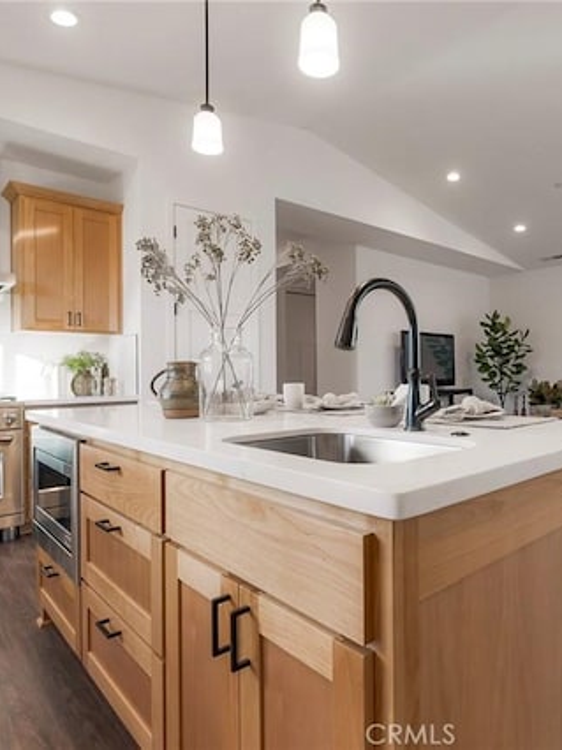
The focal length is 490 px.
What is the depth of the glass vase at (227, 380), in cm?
157.4
